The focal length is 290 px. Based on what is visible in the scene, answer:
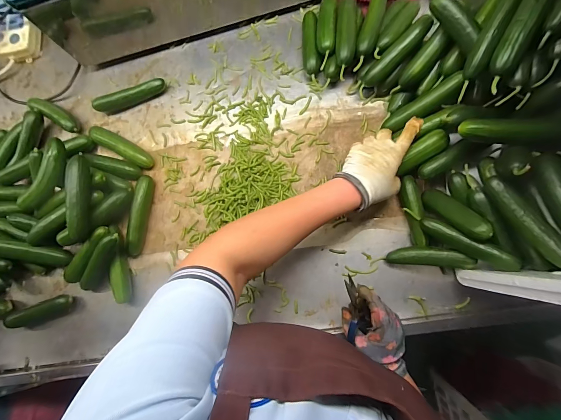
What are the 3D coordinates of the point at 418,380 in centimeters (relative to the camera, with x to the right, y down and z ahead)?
(53.6, 66.7, 113.4)

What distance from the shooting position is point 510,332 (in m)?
1.27

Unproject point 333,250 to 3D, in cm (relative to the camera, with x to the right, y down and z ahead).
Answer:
(8.9, 7.1, 49.4)

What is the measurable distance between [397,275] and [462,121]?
247 millimetres

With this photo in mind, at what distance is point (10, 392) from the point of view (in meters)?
0.49

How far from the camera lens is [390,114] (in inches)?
19.68

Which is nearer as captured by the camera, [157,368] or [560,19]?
[157,368]

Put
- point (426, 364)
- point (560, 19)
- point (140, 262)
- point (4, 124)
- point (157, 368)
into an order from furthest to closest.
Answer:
1. point (426, 364)
2. point (4, 124)
3. point (140, 262)
4. point (560, 19)
5. point (157, 368)

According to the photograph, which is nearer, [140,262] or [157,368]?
[157,368]

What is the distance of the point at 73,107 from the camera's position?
1.842ft

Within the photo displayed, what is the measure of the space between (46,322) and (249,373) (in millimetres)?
503

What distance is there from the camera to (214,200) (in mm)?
514

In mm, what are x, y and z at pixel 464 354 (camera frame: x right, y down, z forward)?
(719, 571, 1159)

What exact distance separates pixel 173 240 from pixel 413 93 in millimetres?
487

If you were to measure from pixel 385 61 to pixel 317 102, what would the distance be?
0.12 m

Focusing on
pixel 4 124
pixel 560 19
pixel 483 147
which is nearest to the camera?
pixel 560 19

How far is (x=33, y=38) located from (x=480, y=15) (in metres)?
0.81

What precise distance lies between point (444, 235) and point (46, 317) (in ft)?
2.25

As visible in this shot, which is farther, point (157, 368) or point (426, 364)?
point (426, 364)

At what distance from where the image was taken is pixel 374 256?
1.605 ft

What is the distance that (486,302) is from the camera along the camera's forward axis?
0.47m

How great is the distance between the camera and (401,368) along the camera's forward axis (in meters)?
0.41

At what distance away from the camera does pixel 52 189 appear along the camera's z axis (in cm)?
48.2
